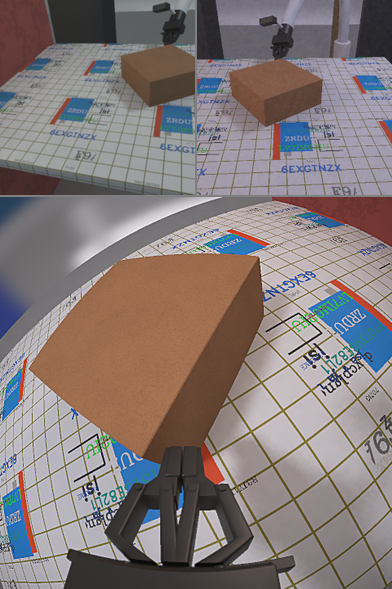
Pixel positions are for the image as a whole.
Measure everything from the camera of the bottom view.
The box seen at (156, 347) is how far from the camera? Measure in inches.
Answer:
6.2 in or so.
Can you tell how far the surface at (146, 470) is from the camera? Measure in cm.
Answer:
About 21.3 cm from the camera.
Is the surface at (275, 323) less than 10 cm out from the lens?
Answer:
No
